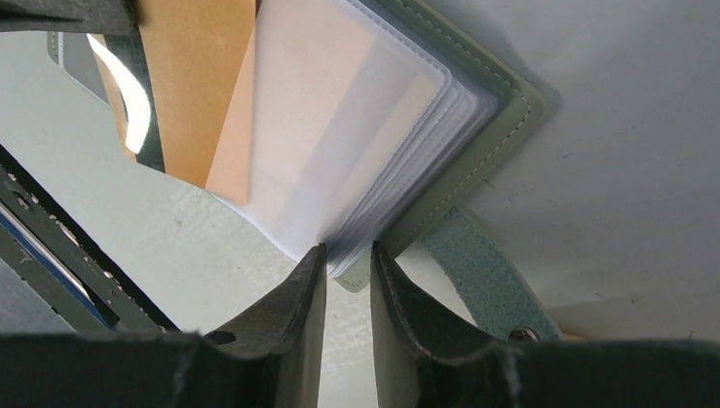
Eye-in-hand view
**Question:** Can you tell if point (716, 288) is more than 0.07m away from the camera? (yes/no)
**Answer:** yes

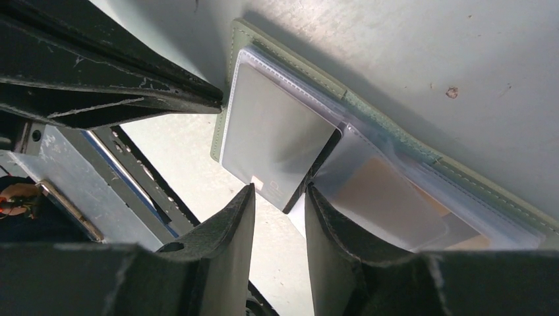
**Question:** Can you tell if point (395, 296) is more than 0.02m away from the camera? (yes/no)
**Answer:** yes

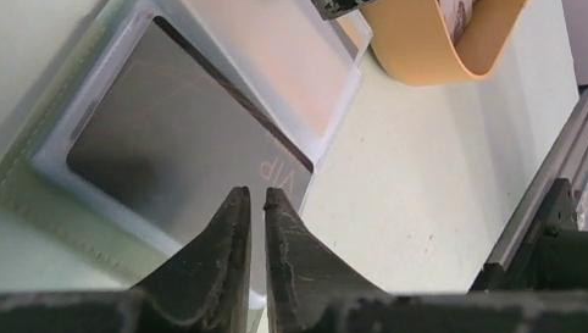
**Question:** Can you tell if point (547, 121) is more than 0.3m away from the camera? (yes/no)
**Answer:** yes

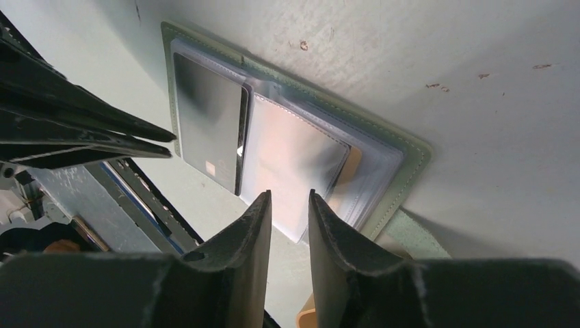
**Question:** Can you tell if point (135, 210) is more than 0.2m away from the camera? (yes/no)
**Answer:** yes

